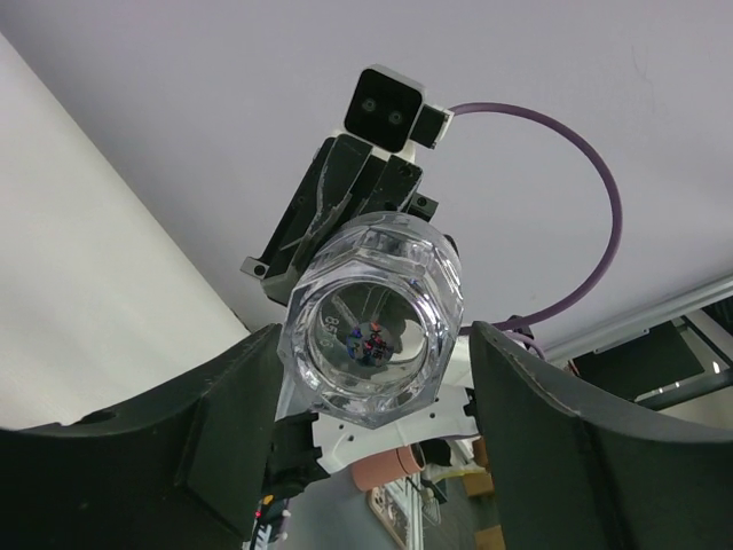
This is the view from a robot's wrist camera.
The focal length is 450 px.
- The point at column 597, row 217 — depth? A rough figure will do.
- From the lens, the point at column 597, row 217 is about 74 cm away.
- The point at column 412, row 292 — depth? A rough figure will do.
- From the lens, the point at column 412, row 292 is about 12 cm away.
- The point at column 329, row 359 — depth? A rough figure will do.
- From the lens, the point at column 329, row 359 is about 13 cm away.
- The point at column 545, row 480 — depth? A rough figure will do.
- From the lens, the point at column 545, row 480 is about 8 cm away.
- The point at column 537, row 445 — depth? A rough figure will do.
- From the lens, the point at column 537, row 445 is about 8 cm away.
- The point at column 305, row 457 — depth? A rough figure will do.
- From the lens, the point at column 305, row 457 is about 53 cm away.
